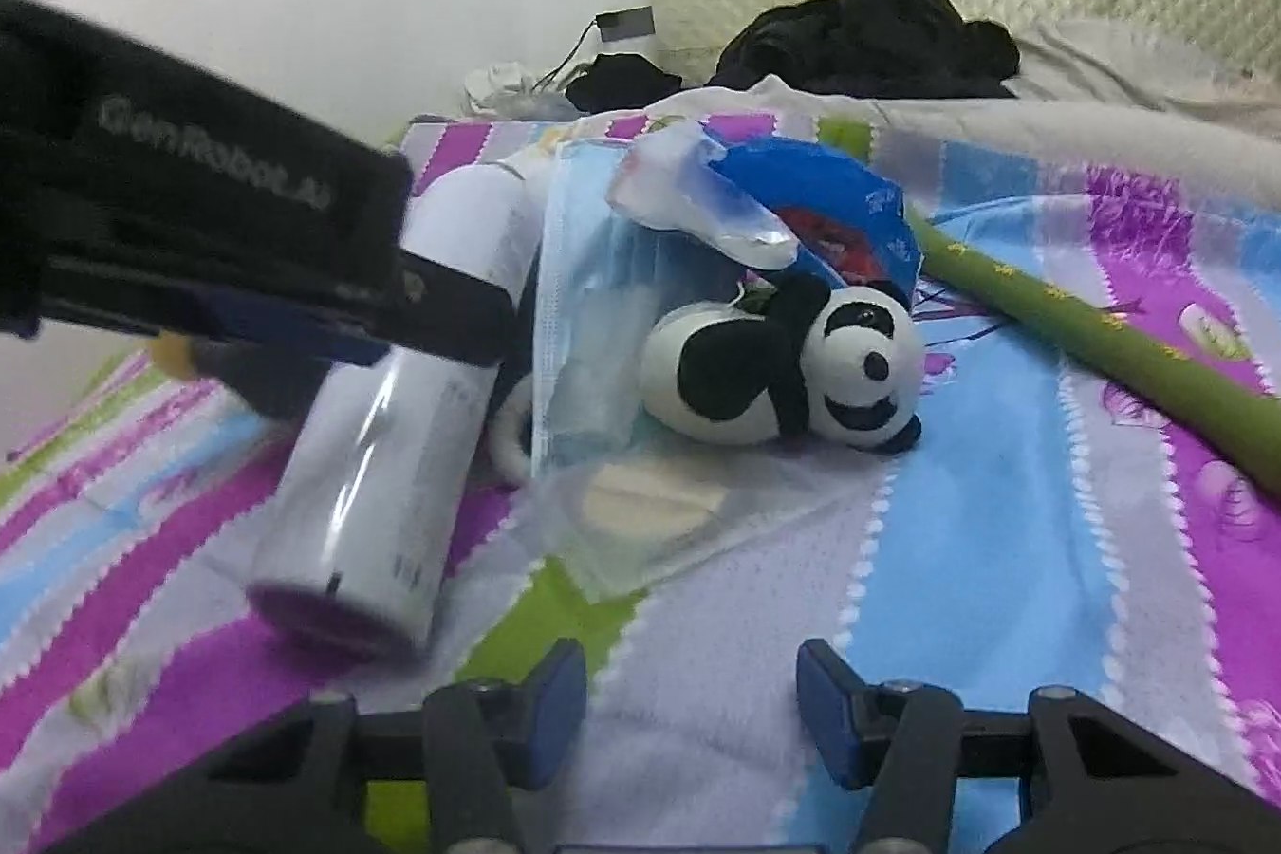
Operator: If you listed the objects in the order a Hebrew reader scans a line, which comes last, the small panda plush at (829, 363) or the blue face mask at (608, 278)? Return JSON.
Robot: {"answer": "the blue face mask"}
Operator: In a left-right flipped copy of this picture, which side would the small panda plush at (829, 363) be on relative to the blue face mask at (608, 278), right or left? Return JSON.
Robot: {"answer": "left"}
